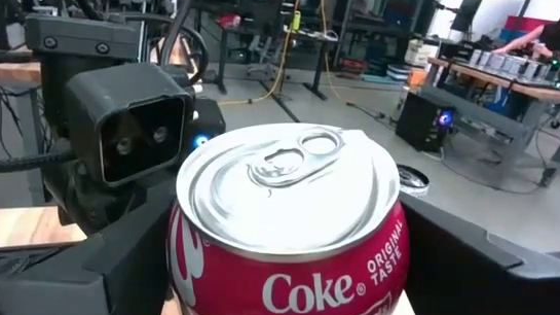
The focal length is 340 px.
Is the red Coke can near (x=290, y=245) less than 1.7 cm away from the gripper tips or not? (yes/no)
no
